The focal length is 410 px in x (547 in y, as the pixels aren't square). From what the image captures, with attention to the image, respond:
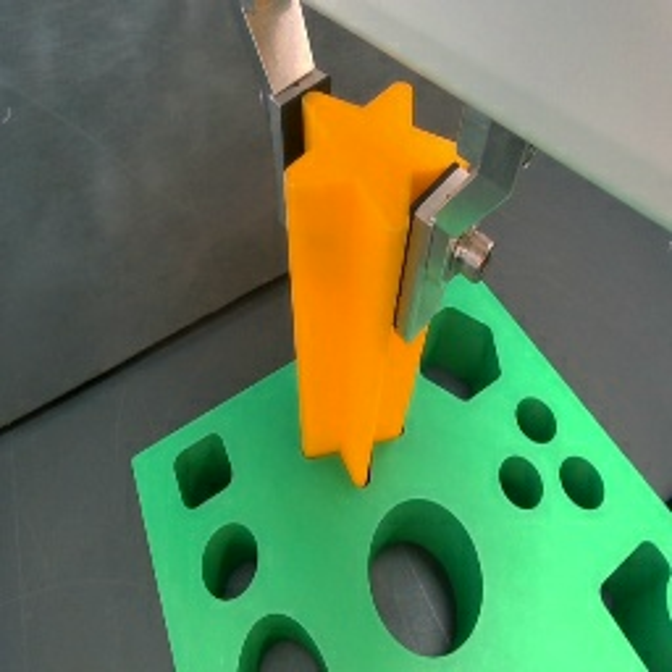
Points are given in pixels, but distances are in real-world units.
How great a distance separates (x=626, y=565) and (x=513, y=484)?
5.9cm

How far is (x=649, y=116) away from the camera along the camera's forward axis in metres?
0.058

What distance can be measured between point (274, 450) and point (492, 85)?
6.89 inches

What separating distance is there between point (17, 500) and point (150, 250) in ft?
0.485

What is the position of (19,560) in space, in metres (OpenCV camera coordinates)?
(-0.183, 0.098, 0.241)

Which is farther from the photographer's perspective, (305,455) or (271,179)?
(271,179)

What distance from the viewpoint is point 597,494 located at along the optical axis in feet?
0.693

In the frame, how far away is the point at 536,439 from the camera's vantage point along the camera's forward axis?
9.56 inches

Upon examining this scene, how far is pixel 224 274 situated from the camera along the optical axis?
0.318 meters

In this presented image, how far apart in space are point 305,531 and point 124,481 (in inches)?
5.38

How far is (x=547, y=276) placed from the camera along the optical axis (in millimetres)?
344

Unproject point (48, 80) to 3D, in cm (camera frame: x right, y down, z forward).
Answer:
(-18.1, -12.6, 26.4)

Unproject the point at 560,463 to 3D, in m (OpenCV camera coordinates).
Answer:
(0.121, 0.049, 0.212)

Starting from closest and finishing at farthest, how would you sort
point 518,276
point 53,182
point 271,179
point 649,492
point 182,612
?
point 182,612
point 649,492
point 53,182
point 271,179
point 518,276

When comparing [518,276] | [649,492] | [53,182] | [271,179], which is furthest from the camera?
[518,276]

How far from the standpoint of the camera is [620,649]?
0.568 feet

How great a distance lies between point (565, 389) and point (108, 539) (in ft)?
0.909

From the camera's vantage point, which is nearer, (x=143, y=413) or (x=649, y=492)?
(x=649, y=492)

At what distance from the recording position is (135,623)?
22.5cm

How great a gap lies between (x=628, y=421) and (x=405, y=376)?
206 millimetres

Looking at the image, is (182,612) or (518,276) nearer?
(182,612)

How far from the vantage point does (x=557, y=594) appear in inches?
7.22

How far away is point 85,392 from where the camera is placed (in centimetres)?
29.5
